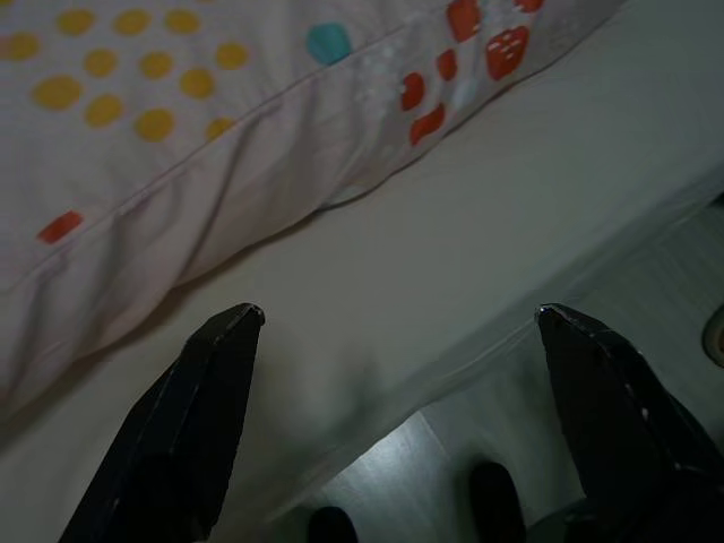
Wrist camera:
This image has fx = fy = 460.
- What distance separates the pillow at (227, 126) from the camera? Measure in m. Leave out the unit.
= 0.242
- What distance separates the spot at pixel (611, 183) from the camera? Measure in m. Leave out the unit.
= 0.411
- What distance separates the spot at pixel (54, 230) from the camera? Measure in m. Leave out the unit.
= 0.208
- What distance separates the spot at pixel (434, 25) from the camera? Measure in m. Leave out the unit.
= 0.322
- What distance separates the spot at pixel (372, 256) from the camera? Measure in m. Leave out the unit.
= 0.344
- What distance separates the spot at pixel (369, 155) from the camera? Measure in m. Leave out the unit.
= 0.319
